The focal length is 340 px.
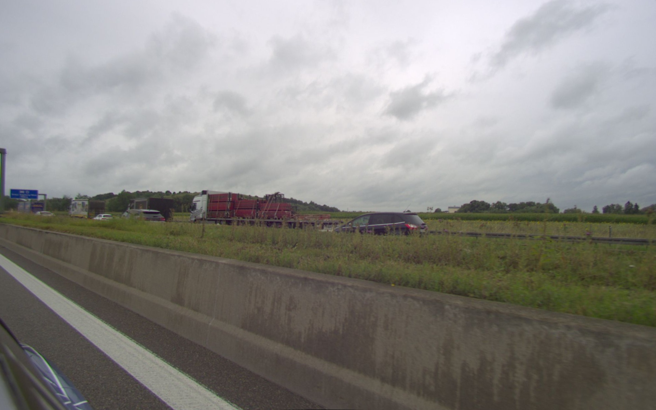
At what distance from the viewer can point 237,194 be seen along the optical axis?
28078 millimetres

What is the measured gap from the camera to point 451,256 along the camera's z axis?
389cm

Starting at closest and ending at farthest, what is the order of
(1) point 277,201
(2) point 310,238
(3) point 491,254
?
1. (3) point 491,254
2. (2) point 310,238
3. (1) point 277,201

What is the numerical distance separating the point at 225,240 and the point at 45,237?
21.0ft

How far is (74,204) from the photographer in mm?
63582

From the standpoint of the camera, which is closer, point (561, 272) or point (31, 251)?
point (561, 272)

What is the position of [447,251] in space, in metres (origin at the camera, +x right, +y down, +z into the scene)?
(1.58, 0.59, 4.33)

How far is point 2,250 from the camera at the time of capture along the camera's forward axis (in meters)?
13.3

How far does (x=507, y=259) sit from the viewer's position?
3.88 metres

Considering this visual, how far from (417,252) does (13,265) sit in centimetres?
1093

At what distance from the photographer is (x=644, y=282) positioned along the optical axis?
9.16ft

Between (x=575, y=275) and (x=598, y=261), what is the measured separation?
1.93ft

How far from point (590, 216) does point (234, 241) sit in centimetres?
9255

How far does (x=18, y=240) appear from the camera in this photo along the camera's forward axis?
480 inches

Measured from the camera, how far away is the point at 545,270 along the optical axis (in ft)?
10.9

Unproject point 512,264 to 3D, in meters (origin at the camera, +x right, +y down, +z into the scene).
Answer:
(2.07, 0.65, 3.72)

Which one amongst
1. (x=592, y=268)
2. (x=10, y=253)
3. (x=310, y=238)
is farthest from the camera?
(x=10, y=253)

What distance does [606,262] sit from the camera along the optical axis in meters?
3.36

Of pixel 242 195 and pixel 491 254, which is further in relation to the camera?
pixel 242 195

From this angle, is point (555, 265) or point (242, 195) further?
point (242, 195)

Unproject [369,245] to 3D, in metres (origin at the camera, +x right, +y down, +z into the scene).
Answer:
(0.69, 0.59, 4.99)

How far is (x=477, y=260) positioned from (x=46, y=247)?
419 inches

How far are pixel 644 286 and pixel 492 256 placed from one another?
121cm
